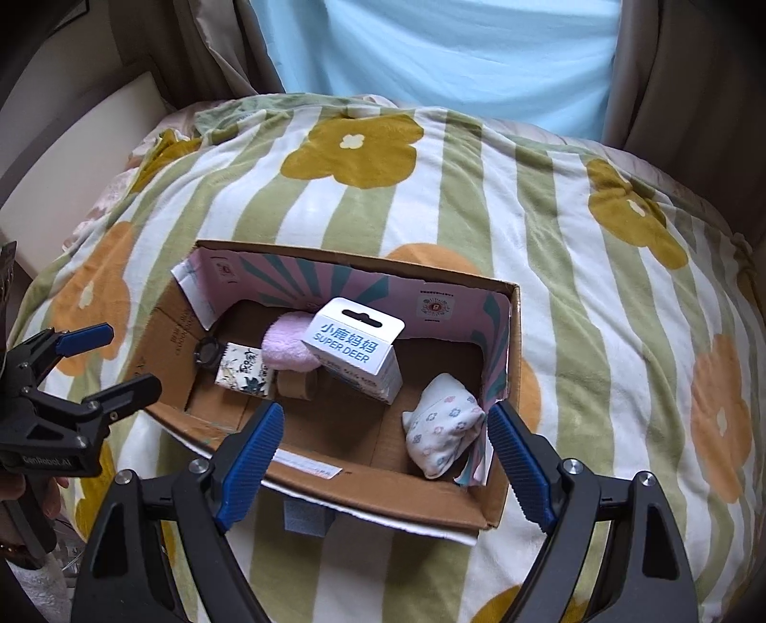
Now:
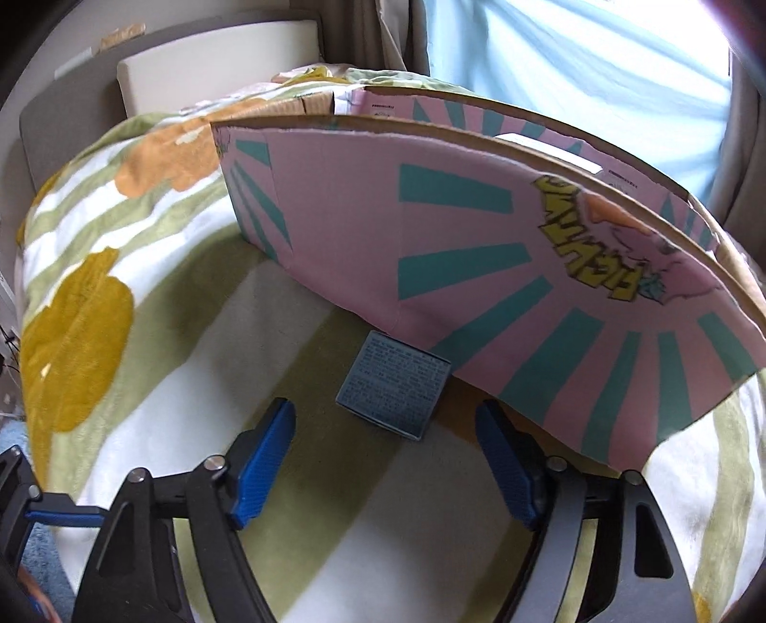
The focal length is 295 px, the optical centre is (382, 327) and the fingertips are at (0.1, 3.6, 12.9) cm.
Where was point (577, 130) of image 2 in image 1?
[380, 263]
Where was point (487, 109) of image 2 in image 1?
[298, 258]
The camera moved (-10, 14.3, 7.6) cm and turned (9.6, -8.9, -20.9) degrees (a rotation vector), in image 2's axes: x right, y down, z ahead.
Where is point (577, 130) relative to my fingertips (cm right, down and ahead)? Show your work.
Match in image 1: (380, 263)
Lens distortion: too large to triangulate
Depth ≈ 14.4 cm
Right of the camera ≈ 14.4 cm
Down from the camera ≈ -14.6 cm
From the fingertips = (right, down, depth) − fingertips = (14.4, -14.6, 14.4) − (0.1, 3.6, 12.9) = (14.3, -18.2, 1.5) cm
Between the fingers? no
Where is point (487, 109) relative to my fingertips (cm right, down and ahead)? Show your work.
Match in image 1: (298, 258)
Lens distortion: too large to triangulate
Depth ≈ 17.8 cm
Right of the camera ≈ 8.4 cm
Down from the camera ≈ -17.6 cm
From the fingertips = (right, down, depth) − fingertips = (8.4, -17.6, 17.8) − (0.1, 3.6, 12.9) = (8.3, -21.2, 4.9) cm
Between the fingers? no
